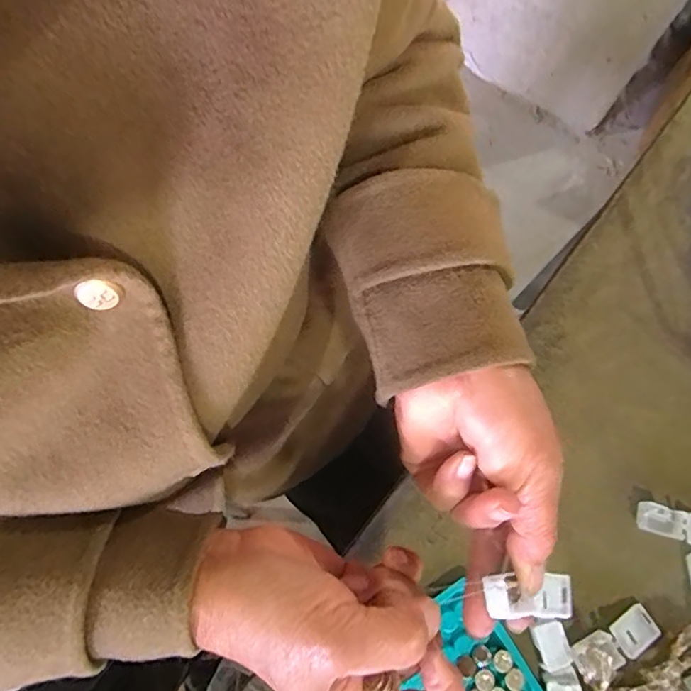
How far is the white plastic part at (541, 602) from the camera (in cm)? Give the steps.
Opposite edges: (483, 596), (571, 595)
True size ≈ 4.1 cm
Size in pixels = sqrt((571 - 483)^2 + (596 - 595)^2) = 88 px
Focal length ≈ 510 px
Depth = focal length * true size / size in pixels = 510 * 4.1 / 88 = 23.8 cm
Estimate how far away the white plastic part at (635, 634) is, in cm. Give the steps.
Opposite edges: (618, 647), (651, 617)
True size ≈ 2.6 cm
Size in pixels = sqrt((651 - 618)^2 + (647 - 617)^2) = 45 px
Depth = focal length * true size / size in pixels = 510 * 2.6 / 45 = 29.5 cm
